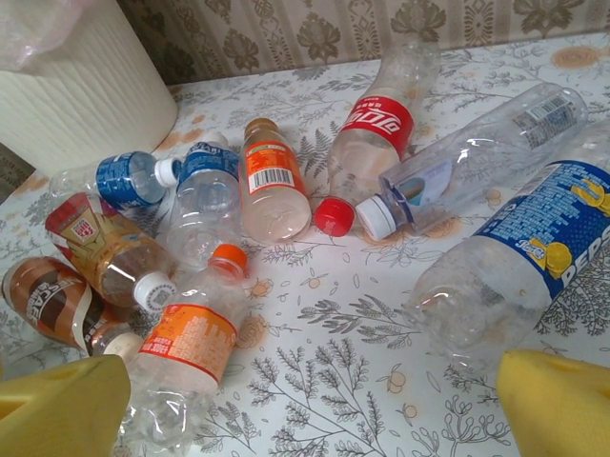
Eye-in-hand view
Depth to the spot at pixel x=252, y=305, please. 31.0 centimeters.
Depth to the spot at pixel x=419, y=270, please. 28.0 centimeters.
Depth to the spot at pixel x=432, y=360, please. 23.8 centimeters.
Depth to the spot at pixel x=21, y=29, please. 36.1 centimeters.
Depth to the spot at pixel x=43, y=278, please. 32.8 centimeters.
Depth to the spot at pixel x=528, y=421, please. 8.2 centimeters.
